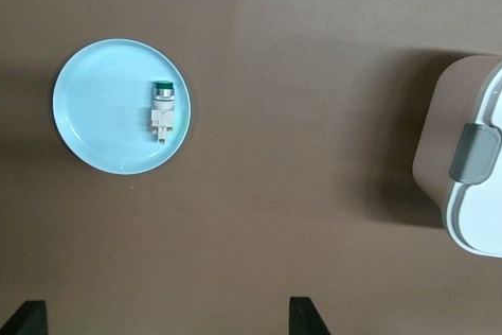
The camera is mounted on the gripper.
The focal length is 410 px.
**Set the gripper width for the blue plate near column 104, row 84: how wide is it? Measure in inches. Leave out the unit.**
7.3

